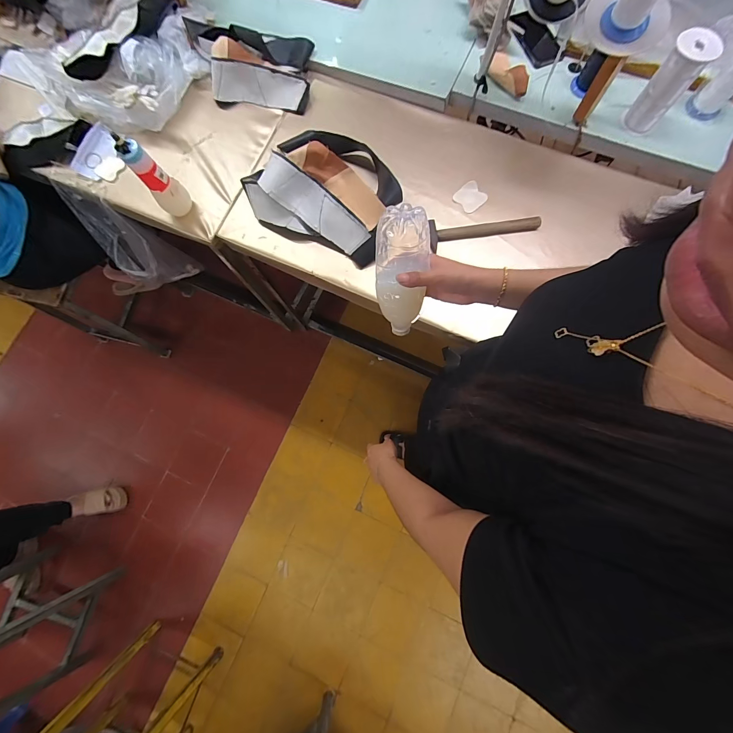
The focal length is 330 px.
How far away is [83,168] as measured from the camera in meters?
0.84

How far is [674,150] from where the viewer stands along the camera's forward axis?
2.392 ft

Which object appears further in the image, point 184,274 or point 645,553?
point 184,274

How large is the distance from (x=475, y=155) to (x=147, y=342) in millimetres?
1421

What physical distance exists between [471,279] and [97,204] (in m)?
1.01

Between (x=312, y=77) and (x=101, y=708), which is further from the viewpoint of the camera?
(x=101, y=708)

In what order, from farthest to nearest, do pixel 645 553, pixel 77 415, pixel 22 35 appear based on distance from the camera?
1. pixel 77 415
2. pixel 22 35
3. pixel 645 553

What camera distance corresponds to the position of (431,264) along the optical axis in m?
0.46

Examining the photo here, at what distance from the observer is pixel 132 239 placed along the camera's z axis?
3.054ft

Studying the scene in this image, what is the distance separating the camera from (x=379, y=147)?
809mm

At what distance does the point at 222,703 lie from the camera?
1.19 m

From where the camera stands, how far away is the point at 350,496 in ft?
4.41

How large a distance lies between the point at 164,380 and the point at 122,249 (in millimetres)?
619

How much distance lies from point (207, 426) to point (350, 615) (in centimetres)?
95.8

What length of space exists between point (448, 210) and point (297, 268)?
37.4cm

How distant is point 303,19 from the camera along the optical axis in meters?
0.92

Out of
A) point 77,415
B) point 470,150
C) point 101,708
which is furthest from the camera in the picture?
point 77,415

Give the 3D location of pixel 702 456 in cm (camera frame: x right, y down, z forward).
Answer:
(13.6, 3.6, 13.2)

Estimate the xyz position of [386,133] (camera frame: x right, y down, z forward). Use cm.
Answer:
(5.1, -59.0, 82.9)

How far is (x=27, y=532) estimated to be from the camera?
3.744 feet

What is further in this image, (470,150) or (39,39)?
(39,39)

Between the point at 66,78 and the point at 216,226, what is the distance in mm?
529

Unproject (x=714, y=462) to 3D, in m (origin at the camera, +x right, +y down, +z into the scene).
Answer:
(0.137, 0.038, 0.129)
